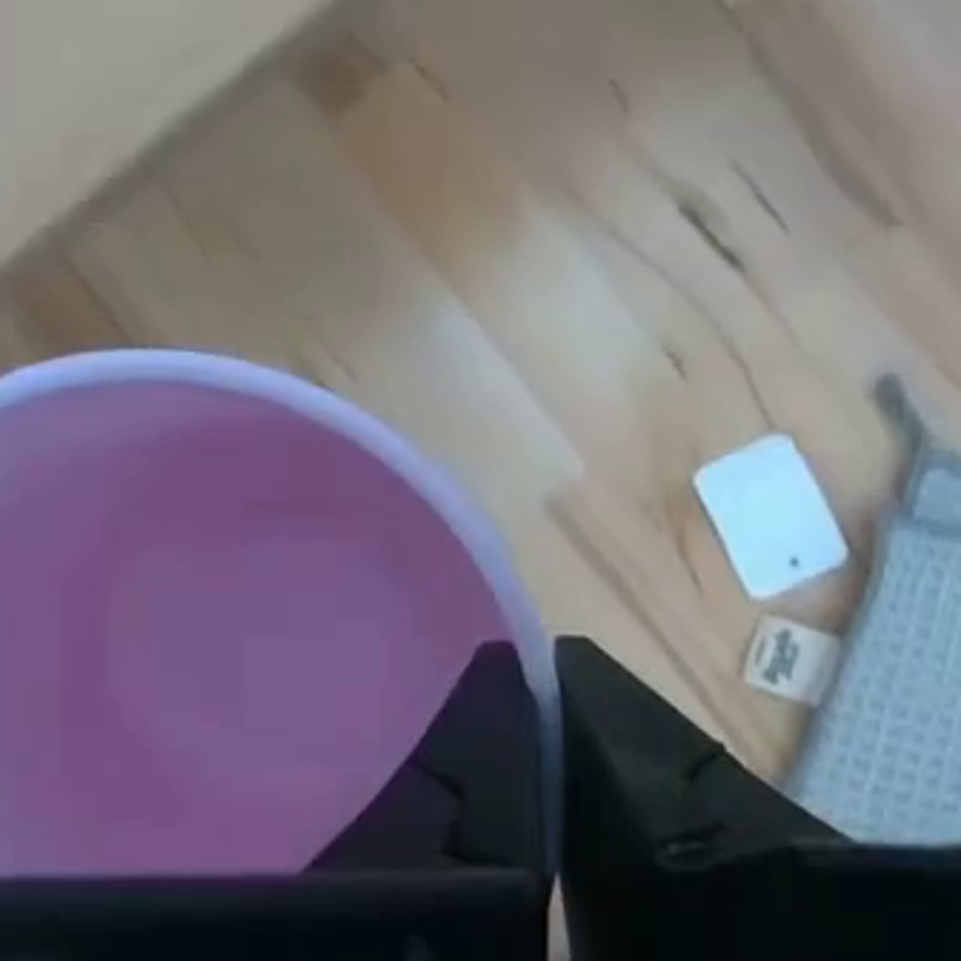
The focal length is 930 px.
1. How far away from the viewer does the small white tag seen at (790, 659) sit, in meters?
Around 0.306 m.
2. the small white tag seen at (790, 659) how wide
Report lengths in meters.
I'd estimate 0.028 m.
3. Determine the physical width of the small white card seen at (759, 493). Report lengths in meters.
Roughly 0.037 m.
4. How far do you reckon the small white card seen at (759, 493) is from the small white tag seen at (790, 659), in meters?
Approximately 0.056 m.
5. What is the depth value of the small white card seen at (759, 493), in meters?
0.311 m, roughly.
